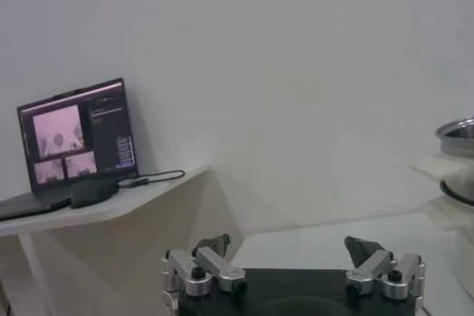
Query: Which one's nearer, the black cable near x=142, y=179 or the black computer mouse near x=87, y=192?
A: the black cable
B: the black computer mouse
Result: B: the black computer mouse
